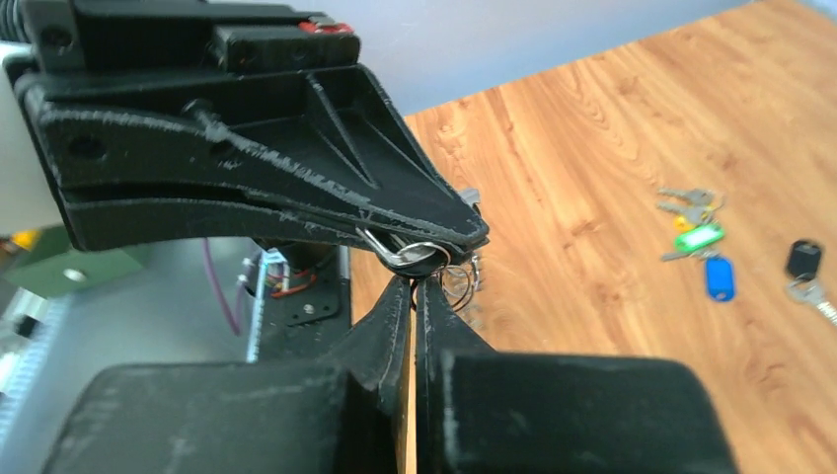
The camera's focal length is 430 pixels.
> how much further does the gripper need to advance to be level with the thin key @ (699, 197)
Estimated 245 mm.
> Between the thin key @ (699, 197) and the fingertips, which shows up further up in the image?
In the image, the thin key @ (699, 197) appears further up.
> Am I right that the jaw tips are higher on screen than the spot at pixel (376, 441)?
Yes.
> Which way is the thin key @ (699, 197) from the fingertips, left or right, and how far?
Probably 317 mm to the right.
